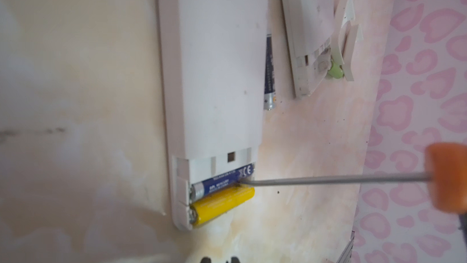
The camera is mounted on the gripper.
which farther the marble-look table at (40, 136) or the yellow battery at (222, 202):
yellow battery
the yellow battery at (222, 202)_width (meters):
0.010
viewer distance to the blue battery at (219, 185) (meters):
0.091
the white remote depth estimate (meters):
0.076
